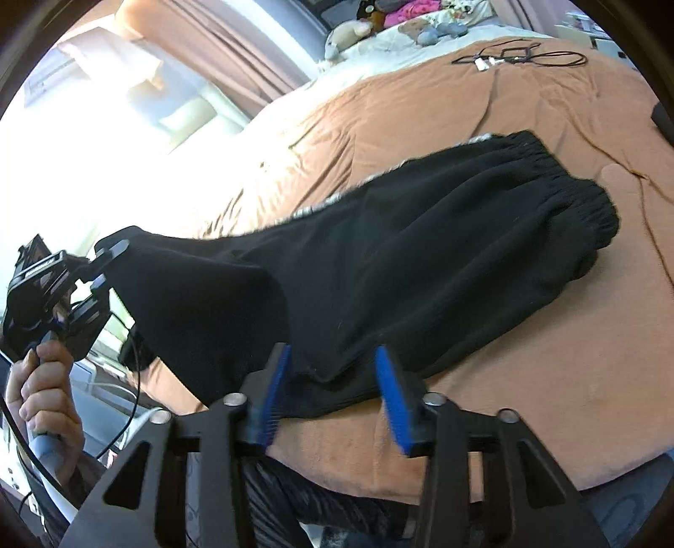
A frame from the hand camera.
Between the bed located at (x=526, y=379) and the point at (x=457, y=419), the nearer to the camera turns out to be the point at (x=457, y=419).
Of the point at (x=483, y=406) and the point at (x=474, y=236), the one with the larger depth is the point at (x=474, y=236).
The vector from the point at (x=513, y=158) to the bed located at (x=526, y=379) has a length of two hundred one millimetres.
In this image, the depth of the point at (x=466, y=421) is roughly sixty-seven millimetres.
